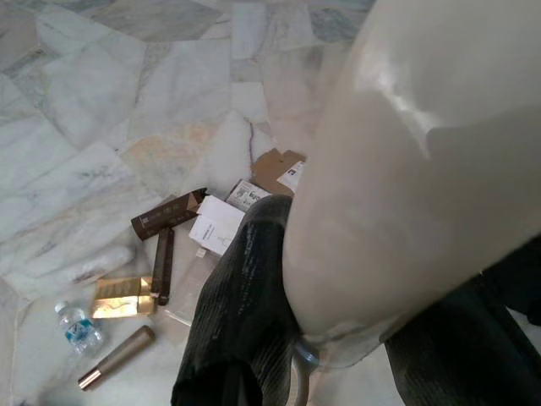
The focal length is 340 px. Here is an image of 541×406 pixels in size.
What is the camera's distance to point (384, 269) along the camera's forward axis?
6.8 centimetres

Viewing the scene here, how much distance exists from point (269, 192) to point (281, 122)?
271mm

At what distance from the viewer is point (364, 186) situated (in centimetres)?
6.4

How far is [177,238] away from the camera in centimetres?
85.3

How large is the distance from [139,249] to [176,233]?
0.09m

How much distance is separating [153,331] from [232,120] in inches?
24.25

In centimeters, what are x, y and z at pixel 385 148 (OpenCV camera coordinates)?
(2.0, -0.9, 6.0)

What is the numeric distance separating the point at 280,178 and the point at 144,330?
473 millimetres

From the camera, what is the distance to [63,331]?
2.451ft

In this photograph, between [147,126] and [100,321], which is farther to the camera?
[147,126]

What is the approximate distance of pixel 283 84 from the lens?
3.652 feet

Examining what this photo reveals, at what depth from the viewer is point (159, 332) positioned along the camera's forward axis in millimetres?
749

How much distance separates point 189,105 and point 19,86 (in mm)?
572

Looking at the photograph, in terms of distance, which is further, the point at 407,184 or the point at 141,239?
the point at 141,239

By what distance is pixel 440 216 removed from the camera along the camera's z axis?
2.36 inches

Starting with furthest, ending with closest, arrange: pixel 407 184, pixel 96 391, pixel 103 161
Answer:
1. pixel 103 161
2. pixel 96 391
3. pixel 407 184

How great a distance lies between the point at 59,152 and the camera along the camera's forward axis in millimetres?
981

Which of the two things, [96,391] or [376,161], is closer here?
[376,161]

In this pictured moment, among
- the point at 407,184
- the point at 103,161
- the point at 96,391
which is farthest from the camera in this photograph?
the point at 103,161

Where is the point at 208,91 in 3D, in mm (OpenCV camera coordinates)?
(-198, -350, 1097)

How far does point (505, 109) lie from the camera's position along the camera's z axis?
5.4cm

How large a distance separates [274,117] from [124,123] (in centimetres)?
45.1

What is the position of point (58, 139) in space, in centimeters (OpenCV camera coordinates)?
(-62.0, -18.3, 100.5)
